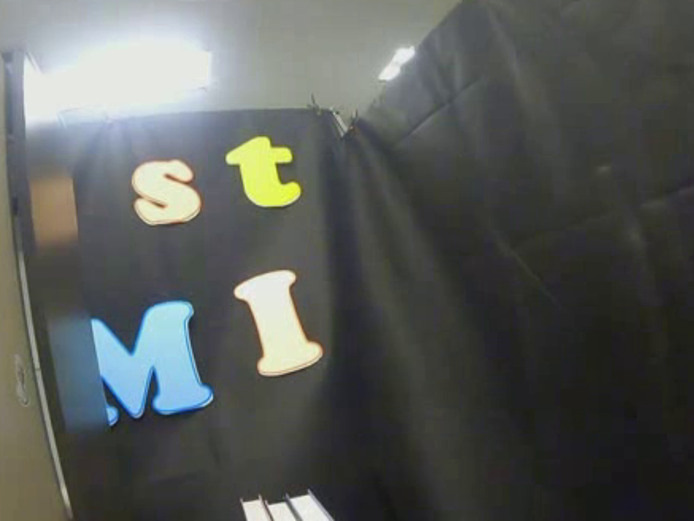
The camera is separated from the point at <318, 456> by 104.6 centimetres.
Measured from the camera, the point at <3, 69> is 43.3 centimetres away.
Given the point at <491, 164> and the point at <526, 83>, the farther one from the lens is the point at <491, 164>.
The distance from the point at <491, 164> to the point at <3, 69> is 75.9 centimetres.
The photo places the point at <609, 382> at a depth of 63.6 centimetres.
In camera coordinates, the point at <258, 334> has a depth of 112.8 centimetres.
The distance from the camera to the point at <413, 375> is 108.4 centimetres.
